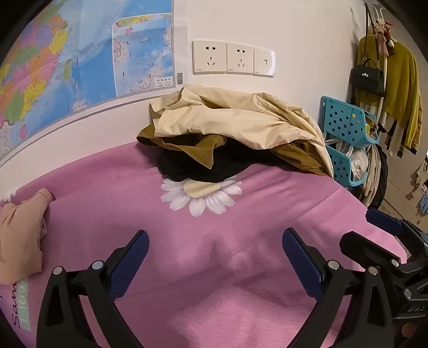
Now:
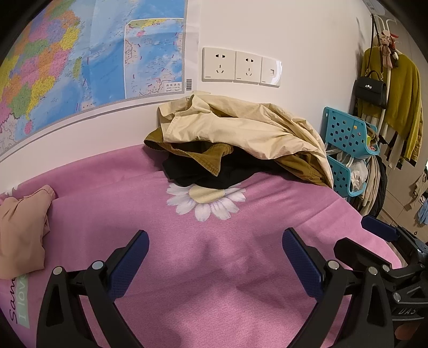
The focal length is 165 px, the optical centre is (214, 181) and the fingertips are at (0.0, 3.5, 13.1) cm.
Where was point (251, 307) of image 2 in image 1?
[250, 306]
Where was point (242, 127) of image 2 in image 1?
[235, 118]
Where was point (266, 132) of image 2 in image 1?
[261, 122]
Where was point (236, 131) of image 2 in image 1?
[229, 122]
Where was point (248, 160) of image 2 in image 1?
[244, 152]
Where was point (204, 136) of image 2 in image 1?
[195, 129]
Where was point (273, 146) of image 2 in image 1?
[268, 136]
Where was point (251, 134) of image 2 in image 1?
[244, 124]
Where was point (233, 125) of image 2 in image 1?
[226, 116]
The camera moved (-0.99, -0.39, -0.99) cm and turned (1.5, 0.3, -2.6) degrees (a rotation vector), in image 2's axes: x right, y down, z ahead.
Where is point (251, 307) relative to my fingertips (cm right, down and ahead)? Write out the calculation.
Same point in image 1: (250, 306)
Lens distortion: too large to triangulate
Depth by eye ≈ 13.7 cm
Right of the camera ≈ 4.0 cm
Down from the camera ≈ 13.7 cm
From the fingertips = (right, down, depth) - fingertips = (4.0, 13.7, 13.7) - (0.0, 3.5, 13.1) = (4.0, 10.2, 0.6) cm
Would closing now pinch that exact spot? no
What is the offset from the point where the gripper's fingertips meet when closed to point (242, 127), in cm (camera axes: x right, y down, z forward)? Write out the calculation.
Same point in image 1: (235, 118)
Lens distortion: small
Without the rotation = (235, 118) rotated by (-1.5, -0.3, 2.6) degrees = (237, 124)
Parallax in x = 237 - 242 = -5 px, too small to triangulate
Depth by eye ≈ 28.4 cm
Right of the camera ≈ 5.0 cm
Down from the camera ≈ -9.6 cm
From the fingertips = (right, down, depth) - fingertips = (5.0, -9.6, 28.4) - (0.0, 3.5, 13.1) = (5.0, -13.1, 15.3) cm
Would closing now pinch that exact spot? no
